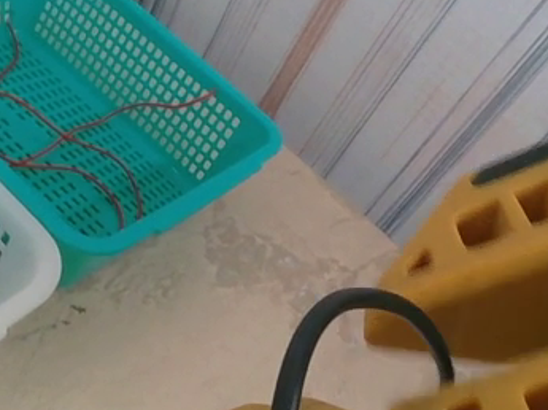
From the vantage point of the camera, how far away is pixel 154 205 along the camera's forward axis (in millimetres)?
586

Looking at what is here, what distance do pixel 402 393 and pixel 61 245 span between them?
353 mm

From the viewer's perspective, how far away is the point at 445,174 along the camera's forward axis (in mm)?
748

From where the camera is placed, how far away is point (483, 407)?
0.099 m

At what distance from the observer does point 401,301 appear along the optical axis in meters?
0.112

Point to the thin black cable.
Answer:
(294, 361)

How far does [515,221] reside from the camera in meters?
0.124

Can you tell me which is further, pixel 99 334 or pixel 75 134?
pixel 75 134

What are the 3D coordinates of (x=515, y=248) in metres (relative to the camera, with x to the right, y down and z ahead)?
(0.047, 0.008, 0.120)

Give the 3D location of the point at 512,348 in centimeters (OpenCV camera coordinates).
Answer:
(5.4, 3.2, 13.9)

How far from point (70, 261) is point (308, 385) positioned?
0.780 ft

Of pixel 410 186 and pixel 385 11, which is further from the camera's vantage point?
pixel 410 186

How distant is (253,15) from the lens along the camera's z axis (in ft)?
2.634

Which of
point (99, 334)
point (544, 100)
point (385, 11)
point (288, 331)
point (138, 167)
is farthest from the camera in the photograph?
point (385, 11)

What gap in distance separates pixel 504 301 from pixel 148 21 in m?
0.547

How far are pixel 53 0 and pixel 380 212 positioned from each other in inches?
18.27

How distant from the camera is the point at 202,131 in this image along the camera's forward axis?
2.004 feet

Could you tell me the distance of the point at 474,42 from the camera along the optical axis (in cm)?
67.6
